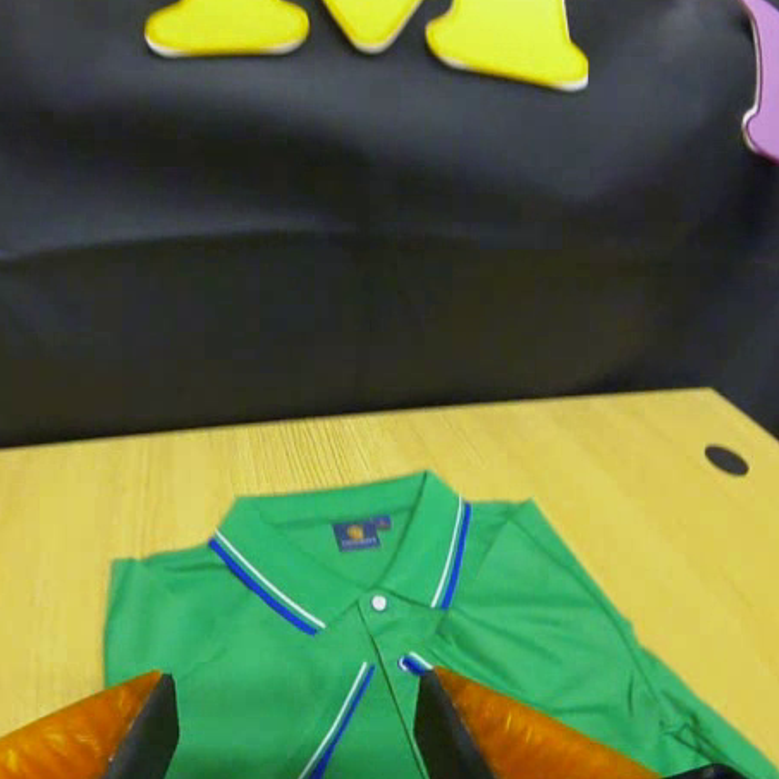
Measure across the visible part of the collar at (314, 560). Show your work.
Real size ≈ 15.3 cm
Edge pixels: (233, 572), (463, 539)
Apparent size = √((463 − 233)² + (572 − 539)²) = 232 px
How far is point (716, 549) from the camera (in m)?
0.35
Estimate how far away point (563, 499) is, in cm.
39.8
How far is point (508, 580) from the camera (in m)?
0.33
